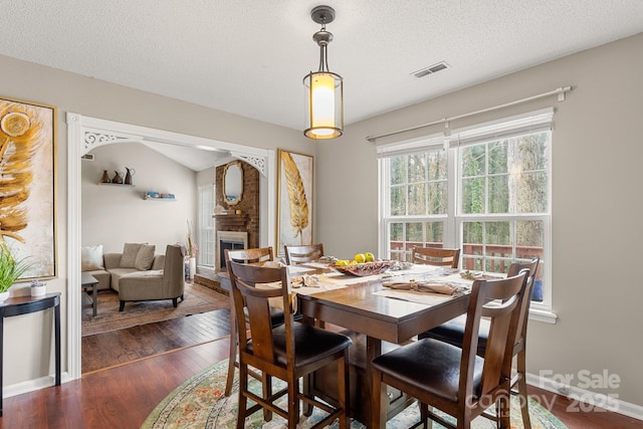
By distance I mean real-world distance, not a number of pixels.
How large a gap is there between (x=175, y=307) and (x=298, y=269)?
3315mm

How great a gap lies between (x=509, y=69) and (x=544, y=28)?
0.60 meters

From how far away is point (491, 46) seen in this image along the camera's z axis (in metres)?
2.39

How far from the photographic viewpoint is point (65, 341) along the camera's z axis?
2.69 meters

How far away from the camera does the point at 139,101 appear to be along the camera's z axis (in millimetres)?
3123

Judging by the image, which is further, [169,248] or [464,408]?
[169,248]

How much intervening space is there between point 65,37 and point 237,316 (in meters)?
2.19

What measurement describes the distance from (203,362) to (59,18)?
2.73m

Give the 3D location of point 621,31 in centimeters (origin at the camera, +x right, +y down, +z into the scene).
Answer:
(196, -120, 221)

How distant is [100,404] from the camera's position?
2.30m

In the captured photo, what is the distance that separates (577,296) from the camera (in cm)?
247

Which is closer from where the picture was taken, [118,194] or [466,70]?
[466,70]

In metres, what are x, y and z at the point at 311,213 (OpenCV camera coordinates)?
(-0.13, -0.01, 4.60)

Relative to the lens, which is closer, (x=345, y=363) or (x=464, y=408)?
(x=464, y=408)

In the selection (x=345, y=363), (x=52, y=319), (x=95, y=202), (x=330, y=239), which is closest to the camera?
(x=345, y=363)

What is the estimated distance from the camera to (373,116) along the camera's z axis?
3930 millimetres

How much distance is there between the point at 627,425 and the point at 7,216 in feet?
14.4

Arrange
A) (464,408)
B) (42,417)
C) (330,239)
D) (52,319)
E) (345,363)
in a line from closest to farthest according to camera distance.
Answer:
(464,408) < (345,363) < (42,417) < (52,319) < (330,239)

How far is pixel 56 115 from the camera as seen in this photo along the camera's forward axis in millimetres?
2641

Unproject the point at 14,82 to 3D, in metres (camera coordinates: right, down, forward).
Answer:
(-2.29, -0.98, 2.51)

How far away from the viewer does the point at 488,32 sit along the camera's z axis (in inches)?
86.9

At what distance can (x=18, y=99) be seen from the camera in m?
2.49

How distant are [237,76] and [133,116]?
1.06m
